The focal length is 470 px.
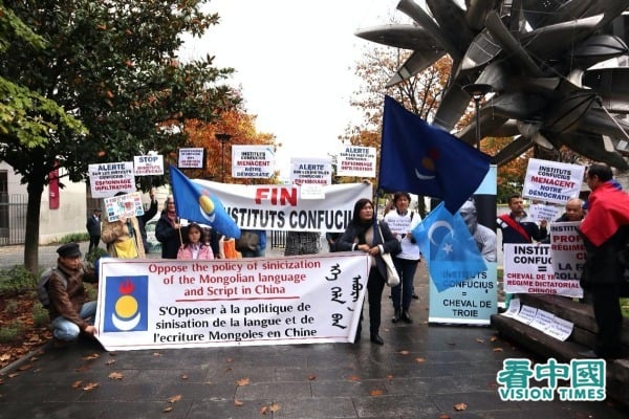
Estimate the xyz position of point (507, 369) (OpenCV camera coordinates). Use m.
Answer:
(1.75, 1.45, 4.29)

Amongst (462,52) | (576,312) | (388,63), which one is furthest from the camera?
(388,63)

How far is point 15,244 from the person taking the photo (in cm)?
2294

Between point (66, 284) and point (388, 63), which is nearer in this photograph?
point (66, 284)

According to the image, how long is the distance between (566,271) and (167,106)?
862 cm

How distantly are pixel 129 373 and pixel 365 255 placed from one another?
3004 millimetres

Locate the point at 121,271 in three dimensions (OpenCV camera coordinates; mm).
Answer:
(-2429, 783, 5957)

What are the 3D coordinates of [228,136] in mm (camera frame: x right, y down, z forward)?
(-2855, -2405, 15656)

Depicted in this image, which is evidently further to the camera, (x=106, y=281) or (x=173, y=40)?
(x=173, y=40)

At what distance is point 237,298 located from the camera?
595cm

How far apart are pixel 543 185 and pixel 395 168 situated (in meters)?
2.86

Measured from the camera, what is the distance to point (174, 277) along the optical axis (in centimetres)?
595

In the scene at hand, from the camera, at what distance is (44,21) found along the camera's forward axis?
28.3ft

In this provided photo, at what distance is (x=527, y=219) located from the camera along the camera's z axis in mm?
7395

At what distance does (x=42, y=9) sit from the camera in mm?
8797

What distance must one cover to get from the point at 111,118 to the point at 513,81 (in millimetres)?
9815

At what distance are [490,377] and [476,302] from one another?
2.25 metres

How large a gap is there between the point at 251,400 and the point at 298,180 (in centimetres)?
459

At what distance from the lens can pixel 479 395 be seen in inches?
174

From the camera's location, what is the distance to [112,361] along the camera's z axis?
548cm

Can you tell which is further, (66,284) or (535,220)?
(535,220)

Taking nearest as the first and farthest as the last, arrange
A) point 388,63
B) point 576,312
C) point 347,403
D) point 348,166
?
point 347,403, point 576,312, point 348,166, point 388,63

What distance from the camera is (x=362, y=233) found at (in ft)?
20.0
